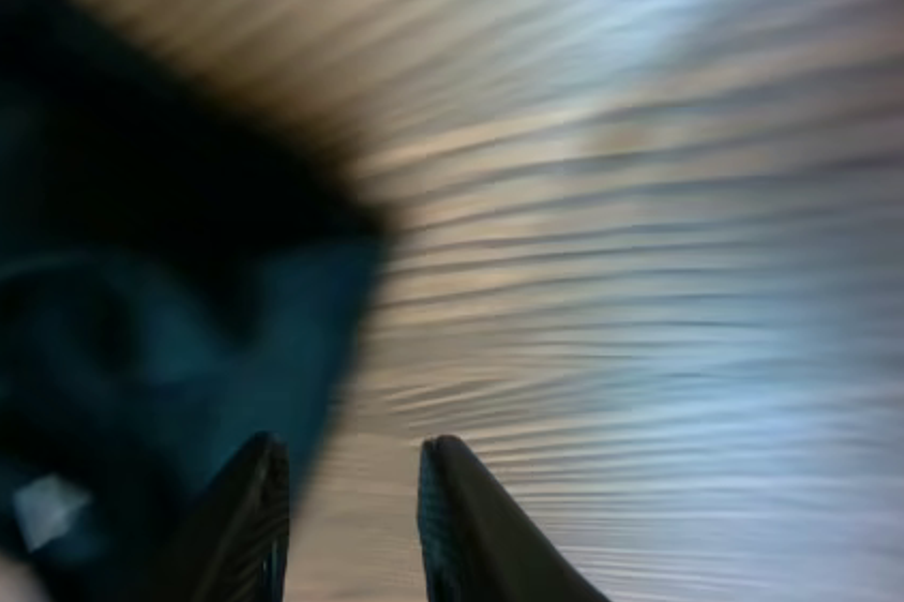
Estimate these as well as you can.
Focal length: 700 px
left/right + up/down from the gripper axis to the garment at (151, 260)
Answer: You'd move 6 centimetres left and 3 centimetres down.
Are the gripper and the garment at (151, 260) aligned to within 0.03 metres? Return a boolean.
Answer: false
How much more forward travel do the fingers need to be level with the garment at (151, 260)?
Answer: 12 centimetres along the approach axis.
